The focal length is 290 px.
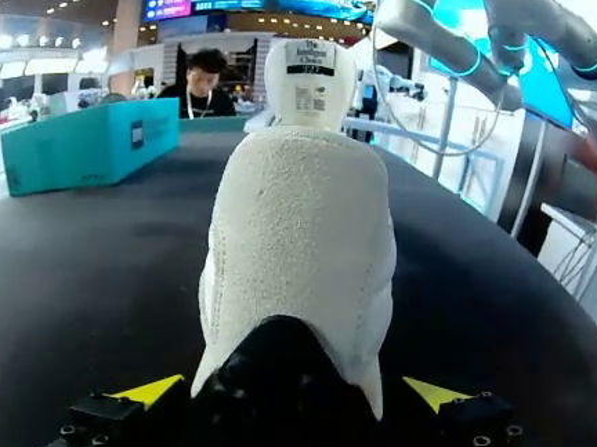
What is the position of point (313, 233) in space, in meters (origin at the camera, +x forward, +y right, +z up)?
(0.064, 0.003, -0.002)

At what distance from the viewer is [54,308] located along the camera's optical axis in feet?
0.520

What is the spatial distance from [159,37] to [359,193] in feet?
23.696

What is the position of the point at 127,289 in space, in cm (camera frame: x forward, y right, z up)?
(19.3, -13.1, -4.6)

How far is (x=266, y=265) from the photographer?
0.068 metres

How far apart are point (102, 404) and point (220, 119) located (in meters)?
1.214

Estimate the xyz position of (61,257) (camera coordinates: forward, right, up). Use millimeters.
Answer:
(219, -235, -22)

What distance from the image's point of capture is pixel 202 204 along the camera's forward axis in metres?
0.353

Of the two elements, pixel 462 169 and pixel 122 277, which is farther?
pixel 462 169

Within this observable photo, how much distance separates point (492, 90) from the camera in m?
0.581

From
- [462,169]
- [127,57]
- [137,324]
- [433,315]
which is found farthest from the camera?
[127,57]

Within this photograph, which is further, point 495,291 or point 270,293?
point 495,291

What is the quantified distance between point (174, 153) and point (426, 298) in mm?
622

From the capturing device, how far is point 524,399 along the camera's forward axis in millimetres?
122

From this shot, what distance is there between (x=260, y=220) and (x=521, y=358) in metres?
0.223

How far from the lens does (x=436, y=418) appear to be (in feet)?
0.209

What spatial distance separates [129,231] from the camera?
27.6 cm

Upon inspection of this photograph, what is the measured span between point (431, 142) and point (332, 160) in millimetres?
2353

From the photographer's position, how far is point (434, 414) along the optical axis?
0.215ft

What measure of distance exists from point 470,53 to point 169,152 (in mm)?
743

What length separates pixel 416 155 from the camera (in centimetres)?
398.7

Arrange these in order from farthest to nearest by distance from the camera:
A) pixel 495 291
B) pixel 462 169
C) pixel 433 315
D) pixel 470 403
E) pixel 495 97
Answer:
pixel 462 169, pixel 495 97, pixel 495 291, pixel 433 315, pixel 470 403

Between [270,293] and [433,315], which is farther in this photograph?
[433,315]
